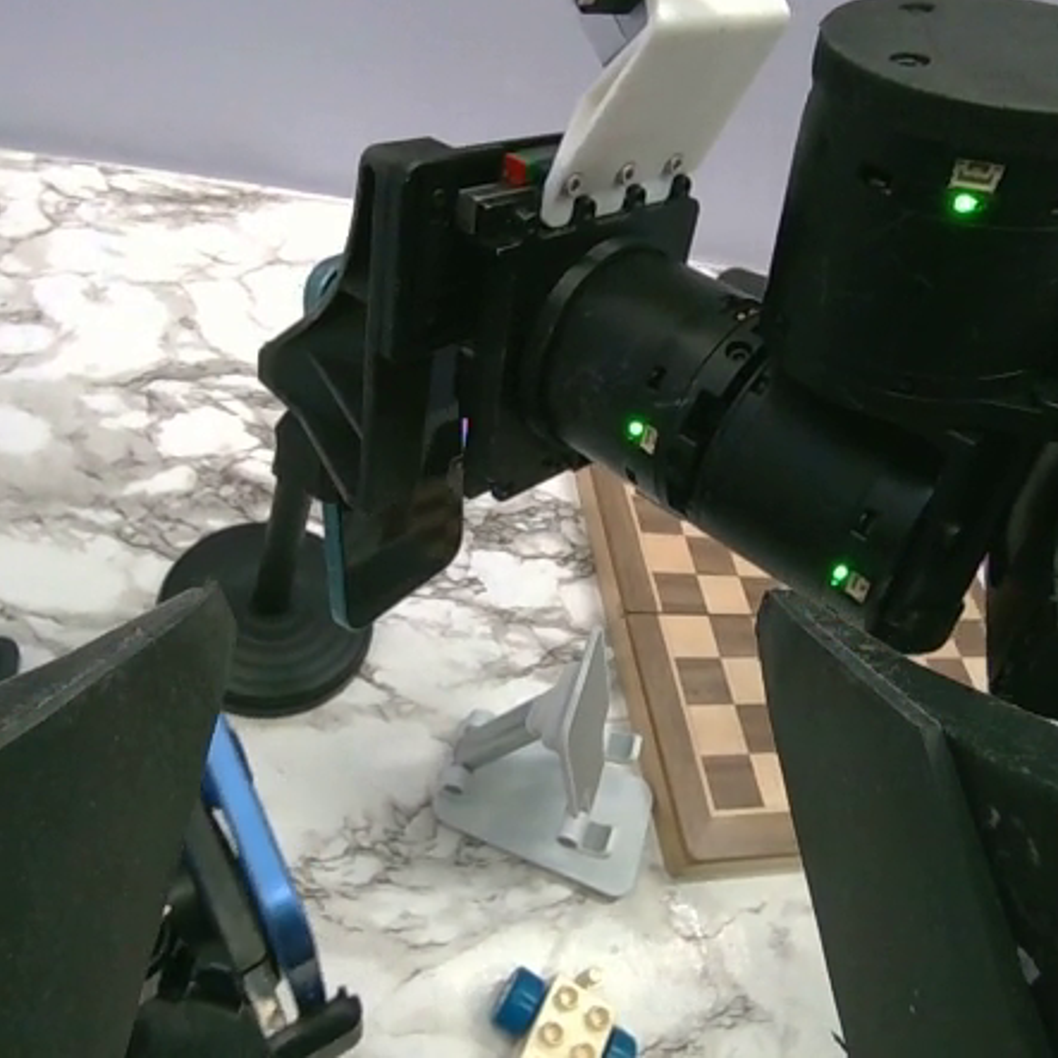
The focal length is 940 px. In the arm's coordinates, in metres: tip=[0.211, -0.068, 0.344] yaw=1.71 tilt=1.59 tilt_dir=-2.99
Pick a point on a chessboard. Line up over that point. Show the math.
Chessboard: at (681, 598)
Where the gripper would land: (270, 1034)
Error right in the picture ≈ 0.200 m
Error up in the picture ≈ 0.243 m
Picture right, in the arm's axes = (cos(yaw), sin(yaw)) = (cos(1.71), sin(1.71)) = (-0.139, 0.990)
Picture up, in the arm's axes = (-sin(yaw), cos(yaw)) = (-0.990, -0.139)
Move = error right × picture right + error up × picture up = 0.200 × (-0.139, 0.990) + 0.243 × (-0.990, -0.139) = (-0.268, 0.164) m
Goal = tip + move = (0.211, -0.068) + (-0.268, 0.164) = (-0.057, 0.096) m
Length of the move = √((-0.268)² + 0.164²) = 0.314 m
Lined up before moving (within 0.02 m)? 0.314 ≥ 0.02, so no
